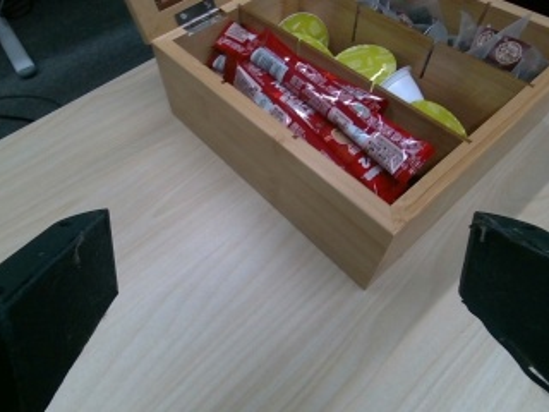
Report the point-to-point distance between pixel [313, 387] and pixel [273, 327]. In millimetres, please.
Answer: 41 mm
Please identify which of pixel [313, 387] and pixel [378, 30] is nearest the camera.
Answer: pixel [313, 387]
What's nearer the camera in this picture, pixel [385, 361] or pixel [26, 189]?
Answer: pixel [385, 361]
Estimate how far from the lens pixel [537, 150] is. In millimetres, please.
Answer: 313 mm
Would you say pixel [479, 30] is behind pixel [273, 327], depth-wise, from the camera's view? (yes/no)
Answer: yes
